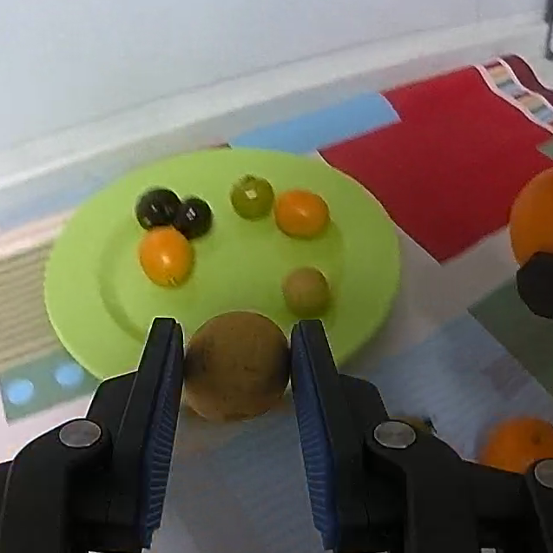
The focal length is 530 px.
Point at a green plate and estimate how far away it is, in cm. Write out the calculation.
Pixel: (100, 298)
Opposite edges: (46, 269), (397, 249)
Apparent span = sqrt((397 - 46)^2 + (269 - 249)^2) = 352 px
Real span: about 21.8 cm
Depth = focal length * real span / apparent span = 530 * 21.8 / 352 = 32.8 cm
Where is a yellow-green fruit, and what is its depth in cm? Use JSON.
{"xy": [240, 352], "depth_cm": 11.8}
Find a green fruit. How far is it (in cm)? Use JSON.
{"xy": [253, 195], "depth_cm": 35.5}
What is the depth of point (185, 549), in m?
0.20
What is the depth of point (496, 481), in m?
0.07
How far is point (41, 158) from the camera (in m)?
0.38
